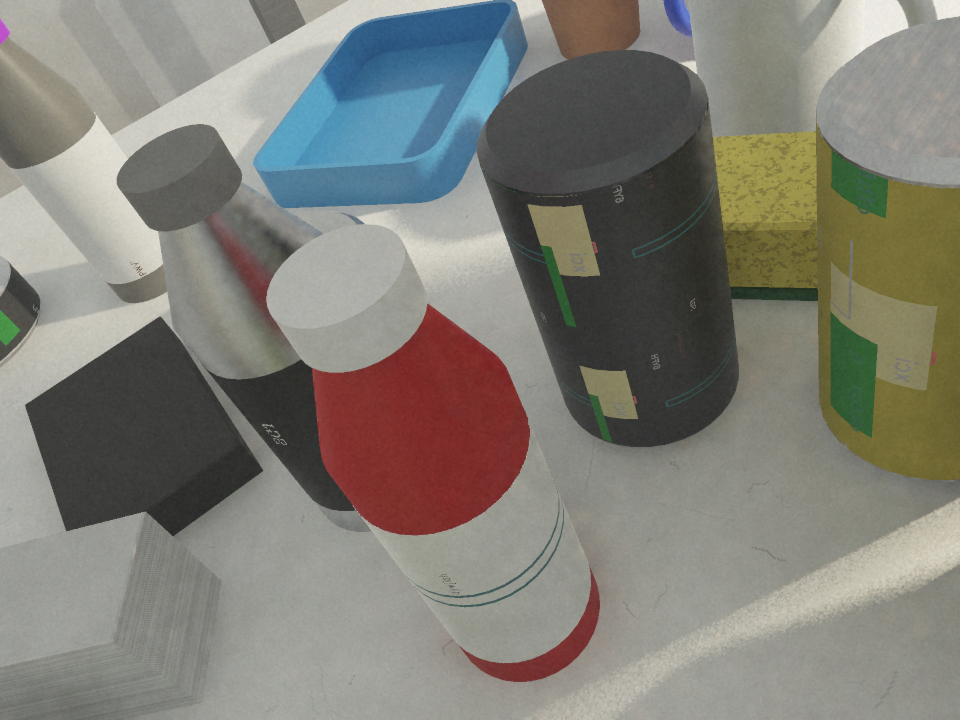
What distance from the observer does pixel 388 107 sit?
20.48 inches

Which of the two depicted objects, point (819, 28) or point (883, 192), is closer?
point (883, 192)

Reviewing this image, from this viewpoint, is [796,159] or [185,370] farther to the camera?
[185,370]

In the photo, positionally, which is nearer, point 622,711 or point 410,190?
point 622,711

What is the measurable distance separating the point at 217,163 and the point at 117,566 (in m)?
0.136

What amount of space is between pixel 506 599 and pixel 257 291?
0.108 metres

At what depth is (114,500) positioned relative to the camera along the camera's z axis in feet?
1.093

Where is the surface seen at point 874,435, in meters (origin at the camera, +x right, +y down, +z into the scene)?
(0.120, 0.023, 0.253)

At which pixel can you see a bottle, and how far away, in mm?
[437,454], 178 mm

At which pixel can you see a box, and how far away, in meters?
[139,436], 0.355 meters

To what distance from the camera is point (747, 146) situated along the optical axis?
0.333m

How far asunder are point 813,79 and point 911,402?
0.574 ft

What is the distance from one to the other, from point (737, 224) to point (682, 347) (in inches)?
2.81

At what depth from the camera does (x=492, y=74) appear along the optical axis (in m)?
0.478

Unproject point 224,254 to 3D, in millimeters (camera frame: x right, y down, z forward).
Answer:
(-70, -29, 228)

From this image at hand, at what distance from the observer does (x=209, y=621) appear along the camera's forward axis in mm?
300

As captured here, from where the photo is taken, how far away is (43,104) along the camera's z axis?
0.386m

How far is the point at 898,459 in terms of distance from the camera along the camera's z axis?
253 mm

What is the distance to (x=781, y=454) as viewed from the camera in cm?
28.1
